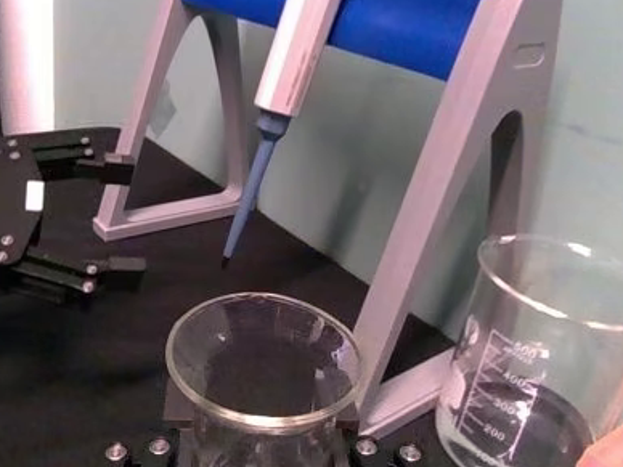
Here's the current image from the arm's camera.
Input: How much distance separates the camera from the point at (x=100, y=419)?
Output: About 0.350 m
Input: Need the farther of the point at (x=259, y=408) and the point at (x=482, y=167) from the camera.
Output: The point at (x=482, y=167)
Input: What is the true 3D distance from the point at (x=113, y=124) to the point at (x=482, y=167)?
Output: About 0.576 m
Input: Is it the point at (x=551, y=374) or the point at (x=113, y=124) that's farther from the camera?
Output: The point at (x=113, y=124)
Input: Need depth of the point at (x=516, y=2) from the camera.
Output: About 0.294 m
